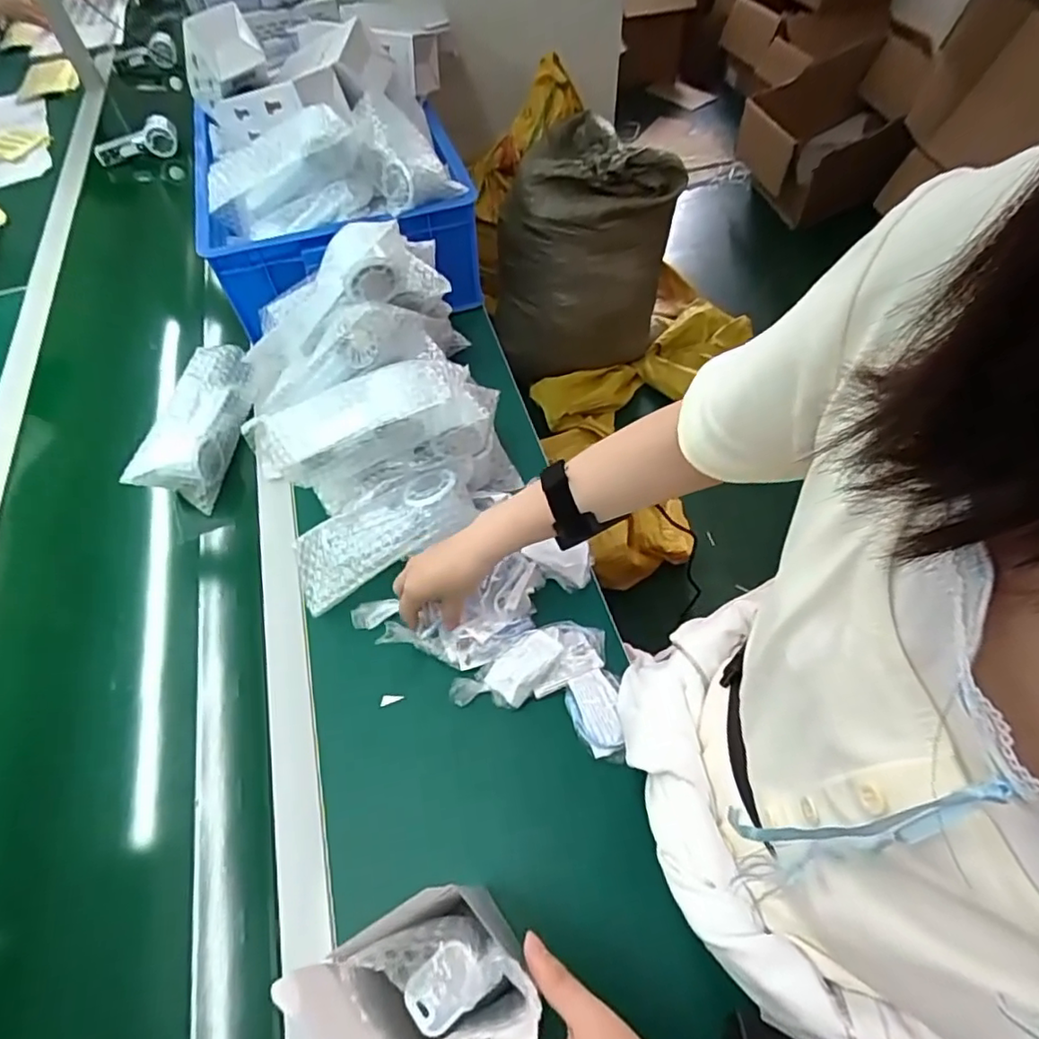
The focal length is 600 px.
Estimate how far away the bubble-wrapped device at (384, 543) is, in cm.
61.5
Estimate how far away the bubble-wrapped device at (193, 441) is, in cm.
73.4
